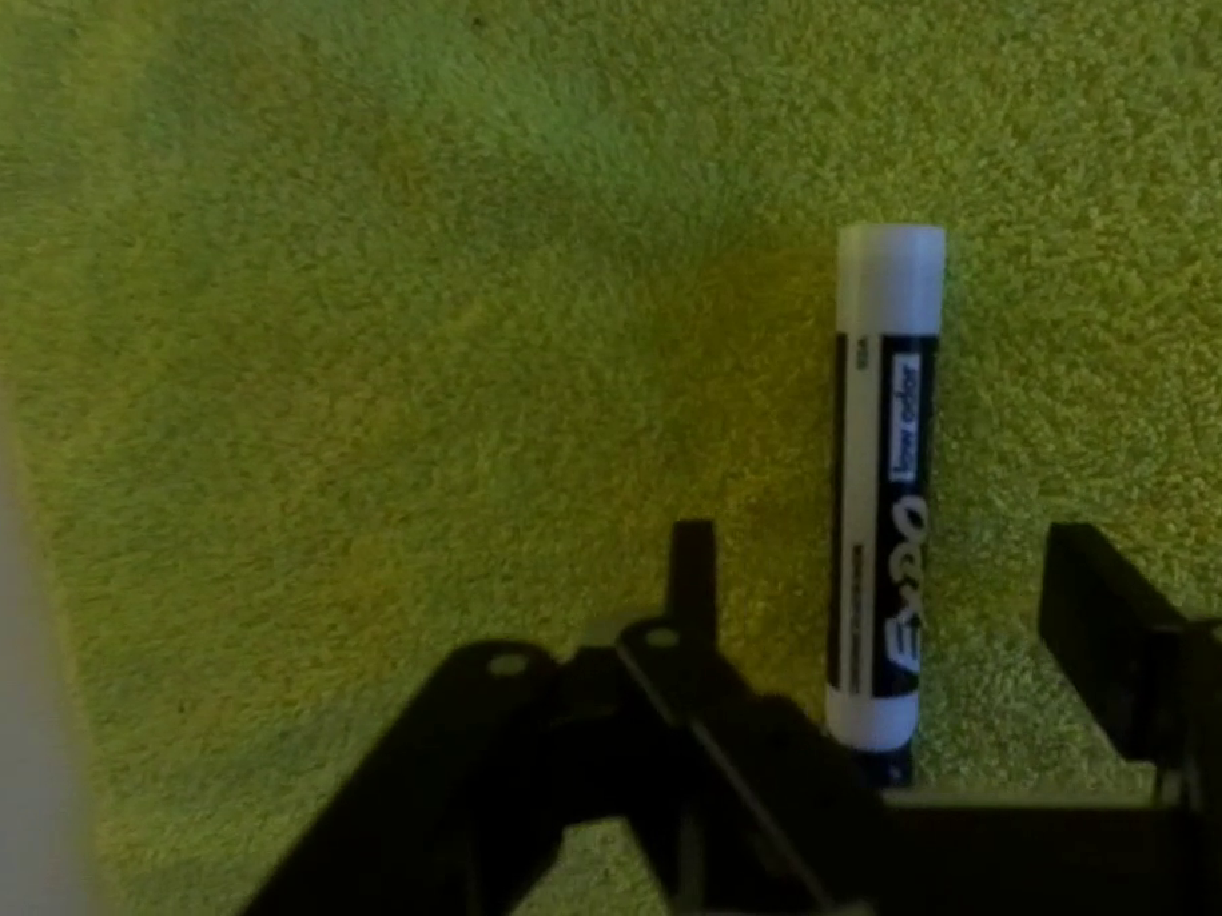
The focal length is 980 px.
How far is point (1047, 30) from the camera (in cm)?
16.9
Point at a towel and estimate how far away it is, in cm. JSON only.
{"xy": [408, 210], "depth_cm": 19.8}
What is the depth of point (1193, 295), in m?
0.170
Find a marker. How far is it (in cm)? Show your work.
Position in the image: (888, 253)
Opposite edges: (834, 503), (927, 506)
Apparent size = √((927 - 834)² + (506 - 503)²) = 93 px
Real size ≈ 1.6 cm
Depth = focal length × real size / apparent size = 980 × 1.6 / 93 = 16.9 cm
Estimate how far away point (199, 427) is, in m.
0.216
